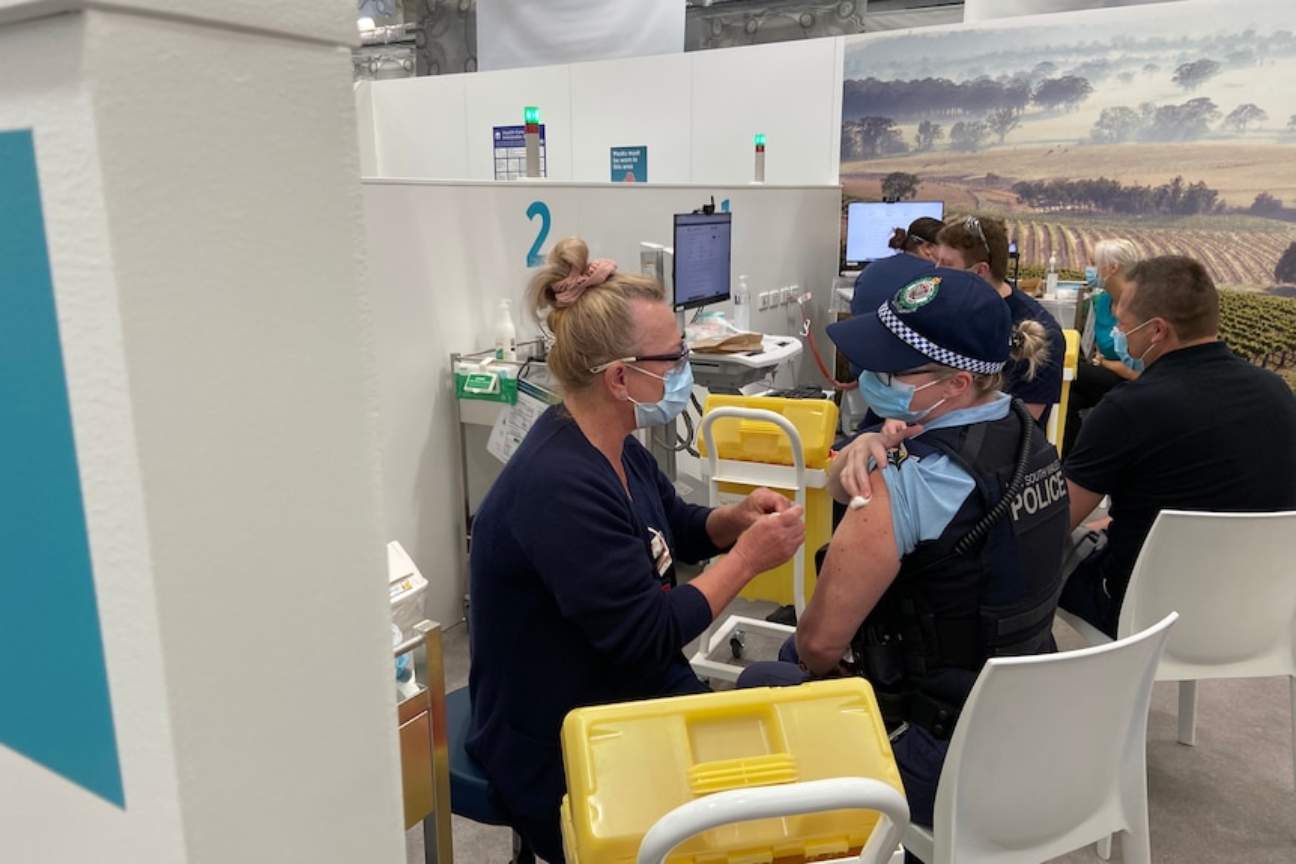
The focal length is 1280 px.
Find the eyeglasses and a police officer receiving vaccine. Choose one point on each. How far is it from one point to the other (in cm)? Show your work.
Eyeglasses: at (647, 358), depth ≈ 197.2 cm
Police officer receiving vaccine: at (932, 520), depth ≈ 183.2 cm
Difference in the image plane ≈ 47.3 cm
Depth difference = 197.2 - 183.2 = 14.0 cm
Total distance = √(difference in the image plane² + depth difference²) = √(47.3² + 14.0²) = 49.3 cm
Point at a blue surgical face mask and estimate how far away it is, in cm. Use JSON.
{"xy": [893, 397], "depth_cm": 199.1}
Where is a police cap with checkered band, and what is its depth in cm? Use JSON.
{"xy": [931, 326], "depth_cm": 191.7}
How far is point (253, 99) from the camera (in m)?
1.015
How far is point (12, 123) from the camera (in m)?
0.994
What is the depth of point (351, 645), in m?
1.117
